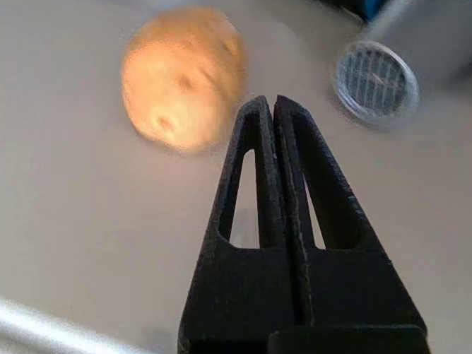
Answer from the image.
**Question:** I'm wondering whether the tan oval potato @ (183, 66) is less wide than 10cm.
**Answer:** yes

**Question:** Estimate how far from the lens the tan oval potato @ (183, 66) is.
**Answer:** 21.0cm

